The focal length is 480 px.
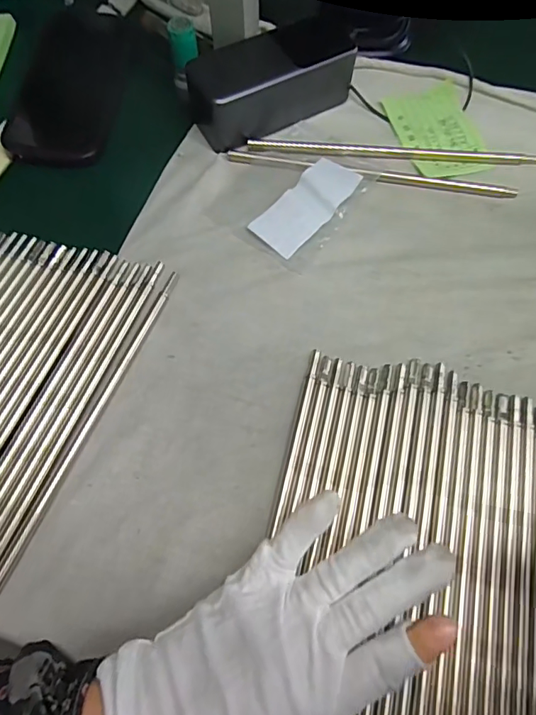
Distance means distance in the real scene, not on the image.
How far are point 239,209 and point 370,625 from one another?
0.282 m

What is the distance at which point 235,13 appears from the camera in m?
0.361

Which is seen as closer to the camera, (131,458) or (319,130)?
(131,458)

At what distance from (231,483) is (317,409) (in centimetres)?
6.9

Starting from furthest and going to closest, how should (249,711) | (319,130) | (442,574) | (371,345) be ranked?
1. (319,130)
2. (371,345)
3. (442,574)
4. (249,711)

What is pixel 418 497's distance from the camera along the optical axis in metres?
0.278

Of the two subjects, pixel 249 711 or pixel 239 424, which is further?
pixel 239 424

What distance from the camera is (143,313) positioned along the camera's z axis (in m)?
0.331

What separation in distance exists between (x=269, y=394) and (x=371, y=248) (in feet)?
0.437

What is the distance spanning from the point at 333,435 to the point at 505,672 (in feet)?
0.481

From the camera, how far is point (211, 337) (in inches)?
12.93

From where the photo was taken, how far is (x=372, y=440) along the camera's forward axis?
293 millimetres

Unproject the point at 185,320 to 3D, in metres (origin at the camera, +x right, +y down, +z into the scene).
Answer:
(-0.057, -0.025, 0.332)

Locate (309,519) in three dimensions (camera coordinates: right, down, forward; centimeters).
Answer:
(2.1, 8.3, 24.5)

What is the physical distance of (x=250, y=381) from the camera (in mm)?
315

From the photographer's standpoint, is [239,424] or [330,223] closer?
[239,424]

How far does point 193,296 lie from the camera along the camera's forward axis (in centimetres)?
33.9

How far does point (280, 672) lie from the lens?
8.02 inches

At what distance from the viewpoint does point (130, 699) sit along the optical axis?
0.653 ft

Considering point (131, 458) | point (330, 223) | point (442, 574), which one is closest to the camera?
point (442, 574)

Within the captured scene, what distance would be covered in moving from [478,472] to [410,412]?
0.051 metres

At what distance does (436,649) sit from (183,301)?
249 mm

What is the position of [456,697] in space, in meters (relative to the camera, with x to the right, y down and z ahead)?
(0.094, 0.170, 0.240)
